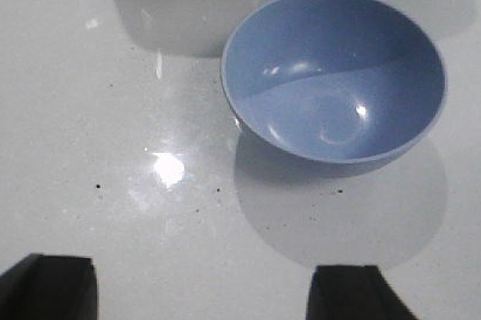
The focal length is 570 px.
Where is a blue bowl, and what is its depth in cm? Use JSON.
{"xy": [330, 74], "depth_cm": 40.6}
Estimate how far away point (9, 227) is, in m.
0.359
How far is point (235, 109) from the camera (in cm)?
32.8
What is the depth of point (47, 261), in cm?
10.9
